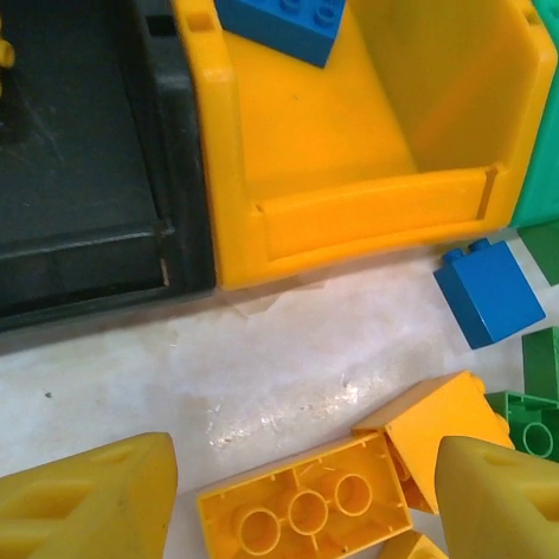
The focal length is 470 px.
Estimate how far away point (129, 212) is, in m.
0.18
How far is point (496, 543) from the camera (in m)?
0.07
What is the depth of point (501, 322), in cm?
19.3
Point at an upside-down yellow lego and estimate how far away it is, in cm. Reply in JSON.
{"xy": [288, 521], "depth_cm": 14.4}
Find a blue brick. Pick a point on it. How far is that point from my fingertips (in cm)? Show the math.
Where the fingertips would meet: pixel (306, 458), depth ≈ 9.4 cm
Blue brick: pixel (488, 290), depth ≈ 19.7 cm
Forward = object depth - fingertip depth = 19.7 - 9.4 = 10.3 cm
Right of the fingertips ≈ 7.8 cm
Down from the fingertips ≈ -3.3 cm
Distance = √(forward² + right² + down²) = √(10.3² + 7.8² + (-3.3)²) = 13.3 cm
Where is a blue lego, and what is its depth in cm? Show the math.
Location: (281, 24)
Edges: (235, 33), (338, 33)
Size in pixels = 338 - 235 = 103 px
Real size ≈ 4.8 cm
Distance = focal length · real size / size in pixels = 470 · 4.8 / 103 = 21.9 cm
